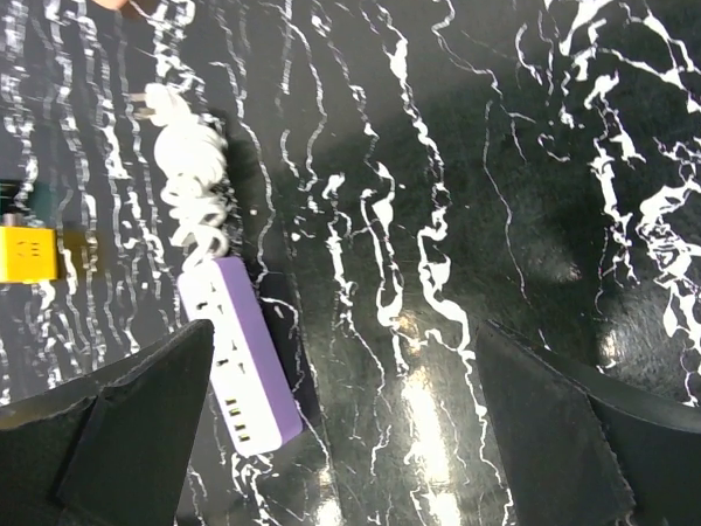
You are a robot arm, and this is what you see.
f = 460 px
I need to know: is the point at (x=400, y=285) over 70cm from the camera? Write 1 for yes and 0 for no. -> 0
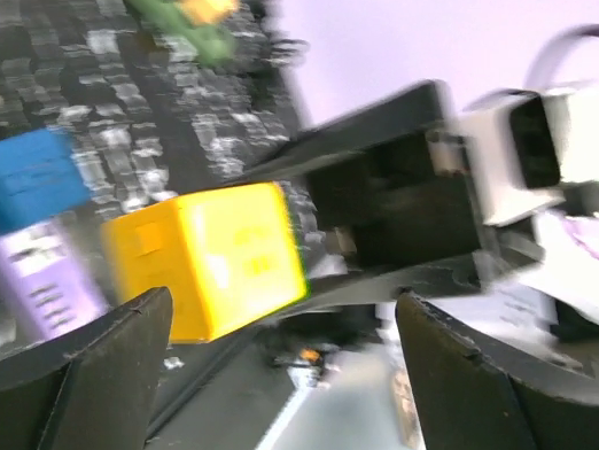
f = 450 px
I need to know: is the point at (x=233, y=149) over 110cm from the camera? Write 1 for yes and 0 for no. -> 0
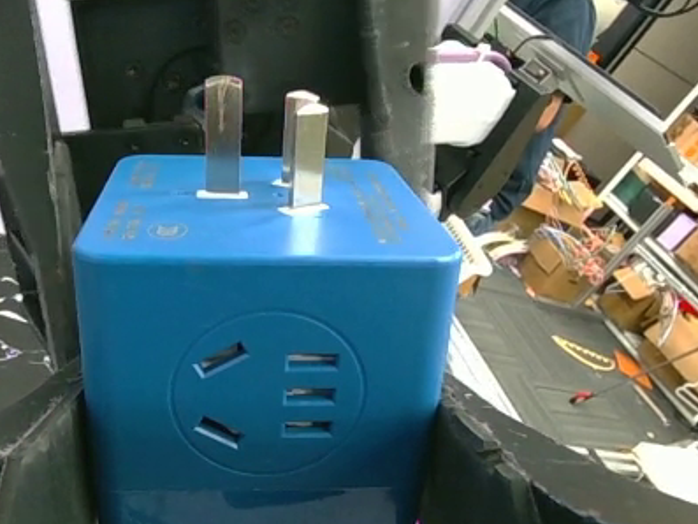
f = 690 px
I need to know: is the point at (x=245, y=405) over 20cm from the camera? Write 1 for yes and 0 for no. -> 0
